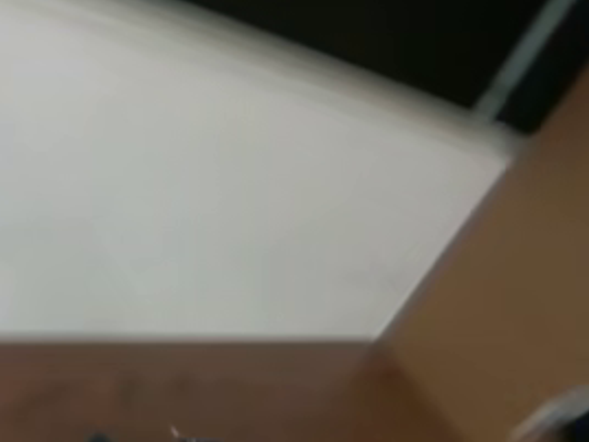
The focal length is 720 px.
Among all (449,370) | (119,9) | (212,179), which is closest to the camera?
(119,9)

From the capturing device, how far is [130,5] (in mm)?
598

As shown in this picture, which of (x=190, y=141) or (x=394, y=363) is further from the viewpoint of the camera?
(x=394, y=363)

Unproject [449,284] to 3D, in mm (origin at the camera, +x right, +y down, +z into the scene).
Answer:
(225, 96, 1136)

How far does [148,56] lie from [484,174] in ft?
2.024

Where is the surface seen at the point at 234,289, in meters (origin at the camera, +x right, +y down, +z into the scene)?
(-0.078, 0.086, 0.901)

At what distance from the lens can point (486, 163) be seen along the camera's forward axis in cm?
108.0

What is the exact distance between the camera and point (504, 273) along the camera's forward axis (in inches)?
42.62

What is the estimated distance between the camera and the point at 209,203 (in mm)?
787

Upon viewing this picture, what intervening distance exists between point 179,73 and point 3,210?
207 mm

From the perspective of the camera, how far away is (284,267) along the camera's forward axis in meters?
0.937

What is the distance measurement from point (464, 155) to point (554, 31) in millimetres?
233

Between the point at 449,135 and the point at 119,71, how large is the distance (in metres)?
0.508

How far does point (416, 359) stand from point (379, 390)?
0.389 ft

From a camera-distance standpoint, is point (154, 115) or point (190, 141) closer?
point (154, 115)

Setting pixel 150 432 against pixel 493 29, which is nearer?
pixel 150 432

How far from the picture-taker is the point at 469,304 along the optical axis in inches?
43.80

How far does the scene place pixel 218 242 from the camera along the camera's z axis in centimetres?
83.2

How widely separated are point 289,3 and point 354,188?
0.822ft

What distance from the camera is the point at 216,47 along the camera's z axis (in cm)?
67.1

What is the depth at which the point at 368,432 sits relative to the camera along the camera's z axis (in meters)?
0.958

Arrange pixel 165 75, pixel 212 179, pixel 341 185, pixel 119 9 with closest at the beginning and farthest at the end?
pixel 119 9
pixel 165 75
pixel 212 179
pixel 341 185

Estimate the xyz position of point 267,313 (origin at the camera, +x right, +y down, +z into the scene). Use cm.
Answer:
(-4.0, 12.5, 97.7)
